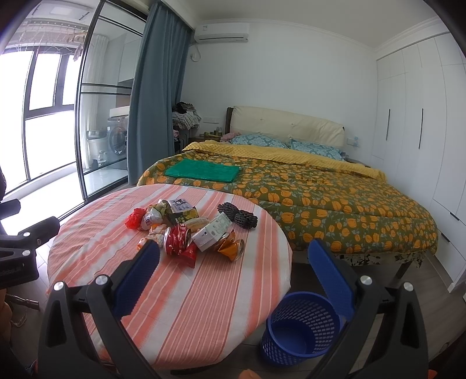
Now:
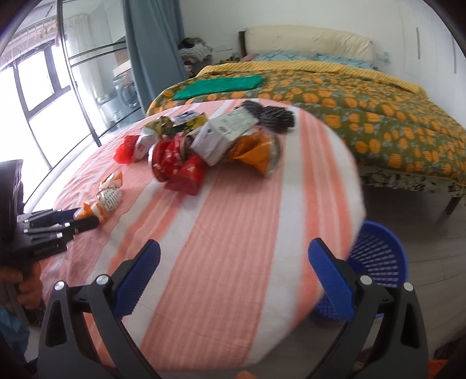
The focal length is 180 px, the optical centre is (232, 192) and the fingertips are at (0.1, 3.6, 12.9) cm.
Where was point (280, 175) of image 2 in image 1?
[242, 261]
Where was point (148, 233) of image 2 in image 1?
[163, 285]
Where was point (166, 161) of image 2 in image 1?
[174, 243]
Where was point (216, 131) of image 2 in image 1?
[209, 233]
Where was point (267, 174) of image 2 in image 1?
[234, 260]
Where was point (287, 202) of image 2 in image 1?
[243, 278]
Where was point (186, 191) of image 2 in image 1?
[187, 265]
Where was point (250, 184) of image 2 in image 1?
[223, 265]
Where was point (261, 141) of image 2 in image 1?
[234, 242]
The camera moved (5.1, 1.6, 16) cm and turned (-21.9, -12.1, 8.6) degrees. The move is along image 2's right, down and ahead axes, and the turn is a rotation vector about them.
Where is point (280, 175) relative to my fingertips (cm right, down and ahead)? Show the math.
Match in image 1: (242, 261)
Lens distortion: too large to triangulate
Estimated depth ≈ 22.4 cm
Right of the camera ≈ 6.2 cm
Down from the camera ≈ -2.3 cm
Offset = (right, down, depth) - fingertips = (6.2, -2.3, 22.4) - (0.1, 3.6, 12.9) = (6.1, -5.9, 9.5) cm
Between the fingers? no
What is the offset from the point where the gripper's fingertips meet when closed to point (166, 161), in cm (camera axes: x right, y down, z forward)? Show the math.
Match in image 1: (174, 243)
Lens distortion: small
Corrected for the turn = (174, 243) rotated by (21.9, 12.1, -8.6) degrees = (218, 177)
Shift in x = 218 - 166 = 52 px
Pixels from centre = 218 - 232 = -14 px
Depth = (focal length * move right - pixels from centre * move ahead) / shift = (180 * 5.1 - (-14) * 16) / 52 = (918 - (-224)) / 52 = 1142 / 52 = 22.0 cm
Right of the camera ≈ -8.6 cm
Down from the camera ≈ -4.0 cm
Offset = (right, down, depth) - fingertips = (-8.6, -4.0, 22.0) - (0.1, 3.6, 12.9) = (-8.7, -7.6, 9.1) cm
Between the fingers? no
